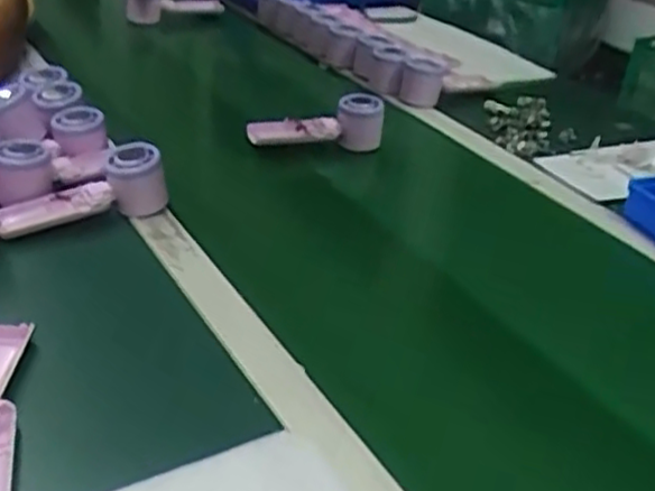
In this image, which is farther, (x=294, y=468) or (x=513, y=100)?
(x=513, y=100)

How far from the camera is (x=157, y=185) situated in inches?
31.18

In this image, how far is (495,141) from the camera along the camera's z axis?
41.16 inches

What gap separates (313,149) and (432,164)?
0.787ft

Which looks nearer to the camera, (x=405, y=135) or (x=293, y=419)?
(x=293, y=419)

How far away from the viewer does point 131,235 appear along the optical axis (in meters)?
0.76

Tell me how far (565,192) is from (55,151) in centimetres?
58.7

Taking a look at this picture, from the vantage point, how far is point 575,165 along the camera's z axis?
98.0 centimetres

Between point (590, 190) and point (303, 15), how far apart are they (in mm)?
665

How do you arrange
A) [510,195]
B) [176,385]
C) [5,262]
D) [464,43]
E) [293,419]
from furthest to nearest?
[464,43], [510,195], [5,262], [176,385], [293,419]

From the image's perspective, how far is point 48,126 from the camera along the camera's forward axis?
0.85 metres

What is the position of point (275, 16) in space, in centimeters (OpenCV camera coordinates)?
(-9.8, -43.3, 147.6)

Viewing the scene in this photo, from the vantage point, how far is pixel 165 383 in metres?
0.61

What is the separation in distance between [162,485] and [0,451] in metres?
0.11

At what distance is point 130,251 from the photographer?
2.413ft

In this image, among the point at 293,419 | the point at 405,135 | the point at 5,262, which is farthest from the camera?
the point at 405,135

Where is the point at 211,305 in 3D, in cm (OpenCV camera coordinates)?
(-10.3, 5.3, 69.0)

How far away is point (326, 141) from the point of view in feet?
3.29

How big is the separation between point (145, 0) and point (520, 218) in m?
0.78

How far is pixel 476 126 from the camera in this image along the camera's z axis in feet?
3.63

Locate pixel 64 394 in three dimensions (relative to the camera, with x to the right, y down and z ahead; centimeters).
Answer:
(-21.7, 12.2, 64.1)

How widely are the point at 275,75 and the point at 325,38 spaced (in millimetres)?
145
